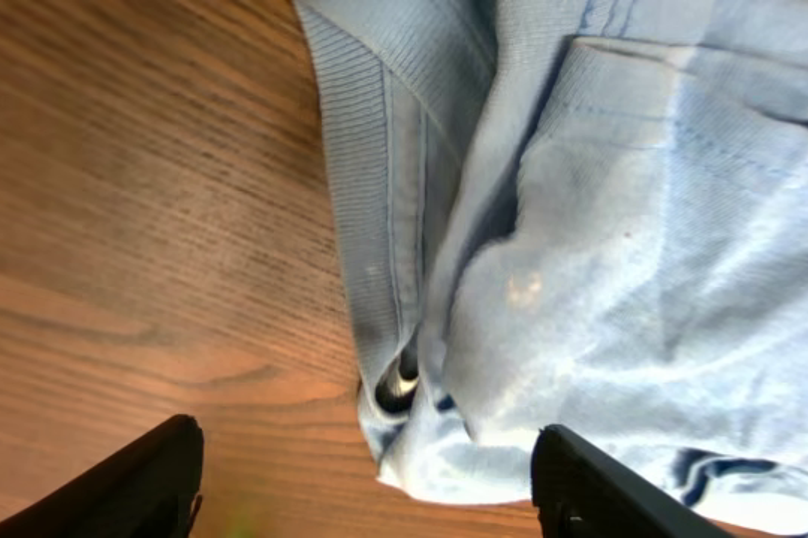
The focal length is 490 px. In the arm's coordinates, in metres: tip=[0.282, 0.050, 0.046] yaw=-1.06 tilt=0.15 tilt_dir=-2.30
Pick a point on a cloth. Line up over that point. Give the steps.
Cloth: at (587, 148)
Where the gripper would land: (358, 271)
Offset right in the picture ≈ 0.048 m
Offset up in the picture ≈ 0.045 m
Picture right, in the arm's axes = (cos(yaw), sin(yaw)) = (cos(-1.06), sin(-1.06)) = (0.489, -0.872)
Picture up, in the arm's axes = (-sin(yaw), cos(yaw)) = (0.872, 0.489)
Move = offset right × picture right + offset up × picture up = 0.048 × (0.489, -0.872) + 0.045 × (0.872, 0.489) = (0.063, -0.020) m
Goal = tip + move = (0.282, 0.050) + (0.063, -0.020) = (0.345, 0.030) m
Length of the move = √(0.063² + (-0.020)²) = 0.066 m
Lined up before moving (within 0.02 m)? 0.066 ≥ 0.02, so no
